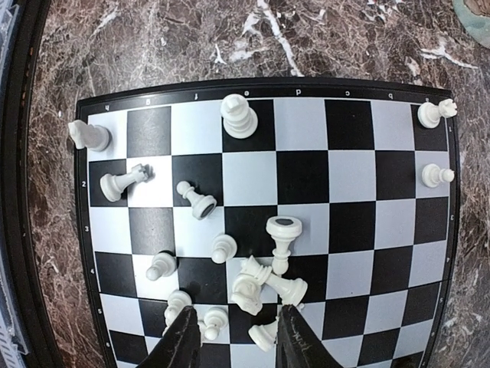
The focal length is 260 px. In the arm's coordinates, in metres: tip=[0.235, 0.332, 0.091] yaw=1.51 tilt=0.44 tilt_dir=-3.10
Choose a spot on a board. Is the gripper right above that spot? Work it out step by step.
Board: pixel (354, 165)
Going straight down, the gripper lands at: (243, 274)
Error right in the picture: about 0.066 m
Error up in the picture: about 0.063 m
Picture right, in the arm's axes = (cos(yaw), sin(yaw)) = (cos(1.51), sin(1.51)) = (0.061, 0.998)
Picture up, in the arm's axes = (-sin(yaw), cos(yaw)) = (-0.998, 0.061)
Move = error right * picture right + error up * picture up = 0.066 * (0.061, 0.998) + 0.063 * (-0.998, 0.061) = (-0.059, 0.070) m
New position = tip + move = (0.235, 0.332) + (-0.059, 0.070) = (0.176, 0.402) m
Distance to move = sqrt((-0.059)^2 + 0.070^2) = 0.092 m
Lined up (within 0.02 m)? 0.092 >= 0.02, so no
